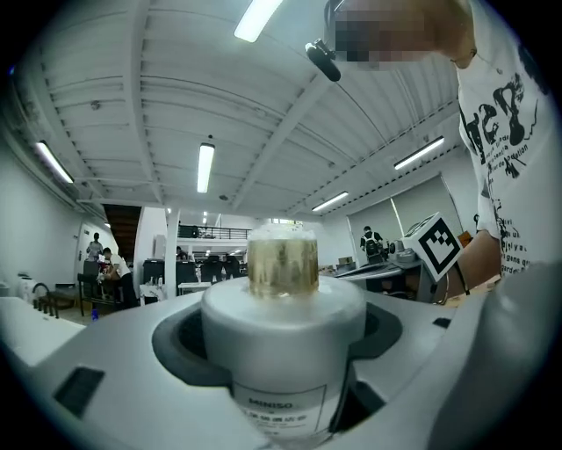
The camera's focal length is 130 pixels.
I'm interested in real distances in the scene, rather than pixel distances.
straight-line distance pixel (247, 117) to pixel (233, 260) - 350 cm
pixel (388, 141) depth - 207 cm
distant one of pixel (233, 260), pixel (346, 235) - Pixel (346, 235)
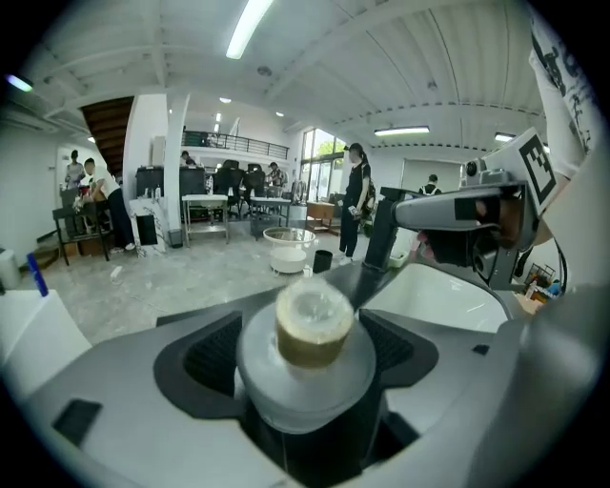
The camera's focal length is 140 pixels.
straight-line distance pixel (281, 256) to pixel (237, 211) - 245 cm
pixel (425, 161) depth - 362 cm
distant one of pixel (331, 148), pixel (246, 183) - Pixel (331, 148)
